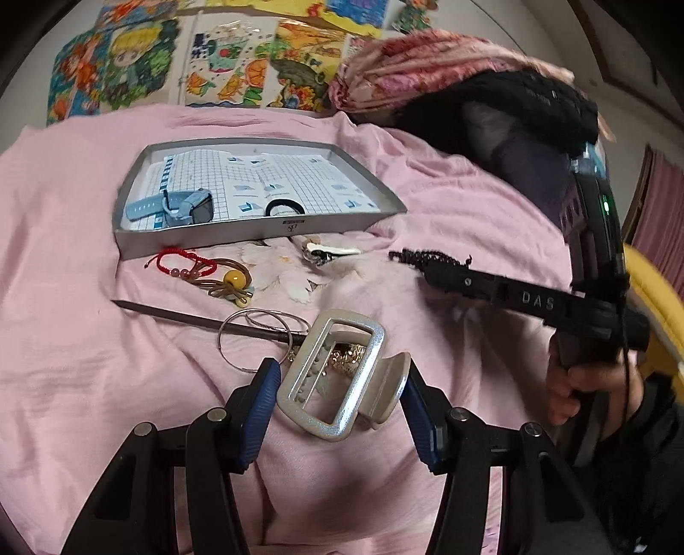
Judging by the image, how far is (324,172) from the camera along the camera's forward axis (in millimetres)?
407

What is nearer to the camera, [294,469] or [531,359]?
[294,469]

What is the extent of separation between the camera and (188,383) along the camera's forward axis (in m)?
0.122

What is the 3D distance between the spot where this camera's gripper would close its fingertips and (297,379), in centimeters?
2.6

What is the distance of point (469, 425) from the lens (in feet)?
0.219

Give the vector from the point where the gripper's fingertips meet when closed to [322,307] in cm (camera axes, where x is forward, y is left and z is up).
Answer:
(6.8, 1.1, 2.7)

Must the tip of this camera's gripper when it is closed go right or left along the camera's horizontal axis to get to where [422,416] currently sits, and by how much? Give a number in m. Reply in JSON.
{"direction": "right", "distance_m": 0.028}

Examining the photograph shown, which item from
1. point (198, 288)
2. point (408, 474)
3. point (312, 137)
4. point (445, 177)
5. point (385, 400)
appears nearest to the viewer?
point (385, 400)

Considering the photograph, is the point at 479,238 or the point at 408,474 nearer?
the point at 408,474

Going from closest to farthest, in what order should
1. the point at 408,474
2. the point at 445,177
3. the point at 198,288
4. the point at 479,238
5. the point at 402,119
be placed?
the point at 408,474, the point at 198,288, the point at 479,238, the point at 445,177, the point at 402,119

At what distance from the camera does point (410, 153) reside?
51.4 centimetres

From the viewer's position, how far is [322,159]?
447 mm

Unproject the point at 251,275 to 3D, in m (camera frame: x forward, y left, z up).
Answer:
(0.219, 0.075, 0.019)

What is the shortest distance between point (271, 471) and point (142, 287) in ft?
0.572

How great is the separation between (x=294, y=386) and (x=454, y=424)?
68 millimetres

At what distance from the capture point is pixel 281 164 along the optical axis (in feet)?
1.268

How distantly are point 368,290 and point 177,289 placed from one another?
5.96 inches

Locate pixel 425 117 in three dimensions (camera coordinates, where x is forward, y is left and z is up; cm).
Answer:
(52.6, -22.2, 45.7)

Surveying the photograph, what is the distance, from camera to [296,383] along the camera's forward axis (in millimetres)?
110

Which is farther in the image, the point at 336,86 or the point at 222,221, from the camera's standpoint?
the point at 336,86

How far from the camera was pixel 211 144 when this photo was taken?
35.0 centimetres

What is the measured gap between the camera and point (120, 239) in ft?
0.573

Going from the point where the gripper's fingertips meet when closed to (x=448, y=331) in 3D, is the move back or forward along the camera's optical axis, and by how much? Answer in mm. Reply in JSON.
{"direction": "forward", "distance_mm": 61}

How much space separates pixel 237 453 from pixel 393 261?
20.3 centimetres

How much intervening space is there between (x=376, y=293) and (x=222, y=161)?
0.331 m

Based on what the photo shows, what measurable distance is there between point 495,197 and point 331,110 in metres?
0.735

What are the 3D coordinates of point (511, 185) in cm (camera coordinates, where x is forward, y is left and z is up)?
(43.5, -36.9, 23.8)
